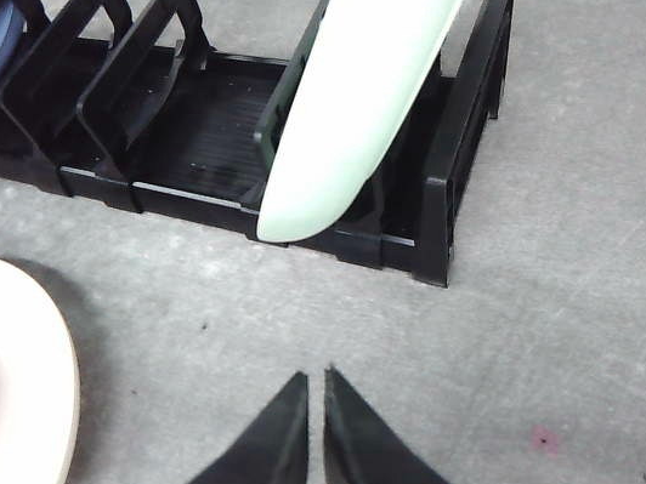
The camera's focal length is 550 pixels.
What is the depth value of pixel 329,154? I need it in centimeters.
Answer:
Roughly 15.2 centimetres.
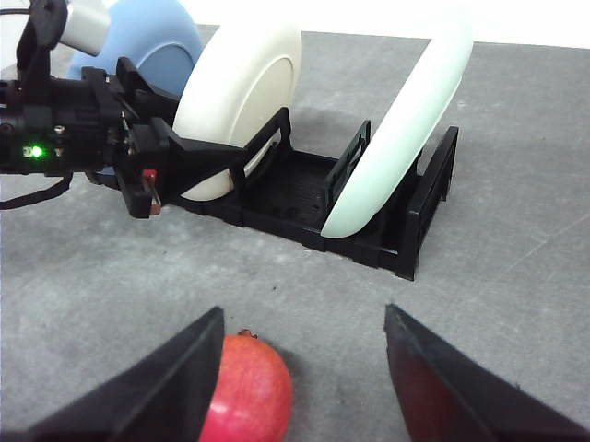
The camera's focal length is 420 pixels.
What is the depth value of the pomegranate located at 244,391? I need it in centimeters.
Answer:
Roughly 23.2 centimetres.
